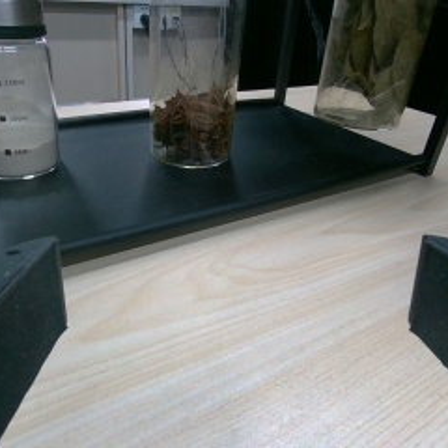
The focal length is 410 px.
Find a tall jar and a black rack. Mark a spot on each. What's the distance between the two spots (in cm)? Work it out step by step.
Tall jar: at (379, 27), depth: about 26.0 cm
Black rack: at (116, 202), depth: about 25.6 cm
Gap across the image: about 20.3 cm
Depth gap = 26.0 - 25.6 = 0.4 cm
Total distance = sqrt(gap across the image^2 + depth gap^2) = sqrt(20.3^2 + 0.4^2) = 20.3 cm
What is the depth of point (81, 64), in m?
1.554
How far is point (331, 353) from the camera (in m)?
0.170
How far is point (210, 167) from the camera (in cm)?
31.1
